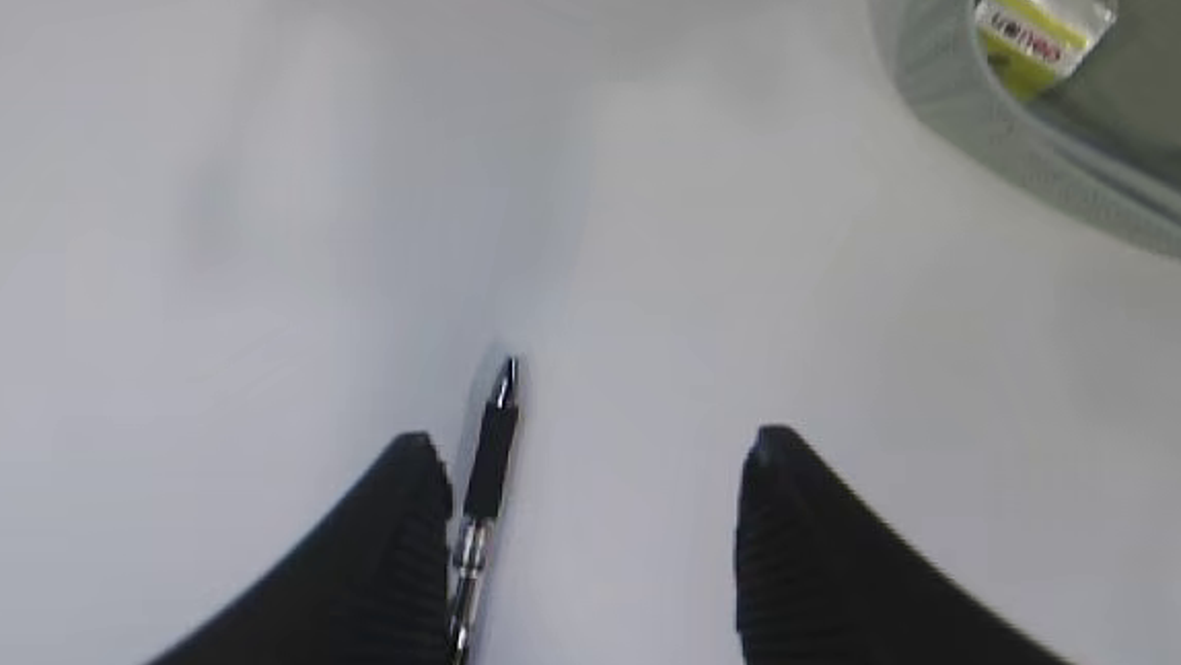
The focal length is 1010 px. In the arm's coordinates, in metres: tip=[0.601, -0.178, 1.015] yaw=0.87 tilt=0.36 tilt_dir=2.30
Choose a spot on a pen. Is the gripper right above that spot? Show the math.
Pen: at (503, 404)
Going straight down, the gripper lands at: (541, 275)
Gap right in the image ≈ -0.013 m
Gap up in the image ≈ -0.042 m
Image right, in the arm's axes = (cos(yaw), sin(yaw)) = (cos(0.87), sin(0.87)) = (0.645, 0.764)
Image up, in the arm's axes = (-sin(yaw), cos(yaw)) = (-0.764, 0.645)
Move = gap right * image right + gap up * image up = -0.013 * (0.645, 0.764) + (-0.042) * (-0.764, 0.645) = (0.024, -0.037) m
Goal = tip + move = (0.601, -0.178) + (0.024, -0.037) = (0.625, -0.215) m
Length of the move = sqrt(0.024^2 + (-0.037)^2) = 0.044 m
Lined up (within 0.02 m)? 0.044 >= 0.02, so no
